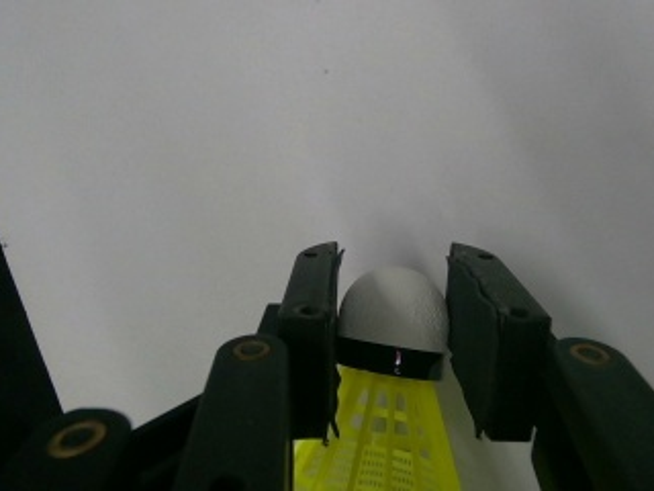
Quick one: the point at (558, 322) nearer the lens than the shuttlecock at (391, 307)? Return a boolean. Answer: False
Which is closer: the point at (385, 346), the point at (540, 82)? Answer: The point at (385, 346).
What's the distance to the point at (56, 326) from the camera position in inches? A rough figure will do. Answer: 6in.
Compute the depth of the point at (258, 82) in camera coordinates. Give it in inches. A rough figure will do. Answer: 6in.
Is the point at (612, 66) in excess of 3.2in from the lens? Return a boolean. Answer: True
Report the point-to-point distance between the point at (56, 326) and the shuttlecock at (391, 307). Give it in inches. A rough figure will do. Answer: 5in.
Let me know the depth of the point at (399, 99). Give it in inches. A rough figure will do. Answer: 5in.
